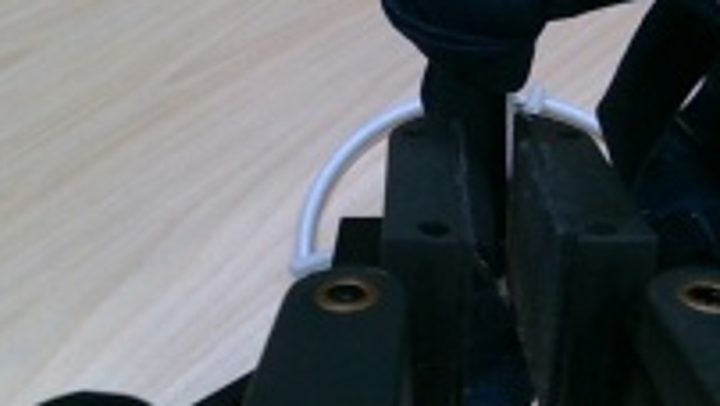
- the point at [254, 158] depth (cm): 29.6
- measured depth of the point at [308, 211] (cm): 27.7
- the point at [151, 286] z distance from camera (cm): 27.1
- the point at [101, 283] depth from viewpoint (cm): 27.3
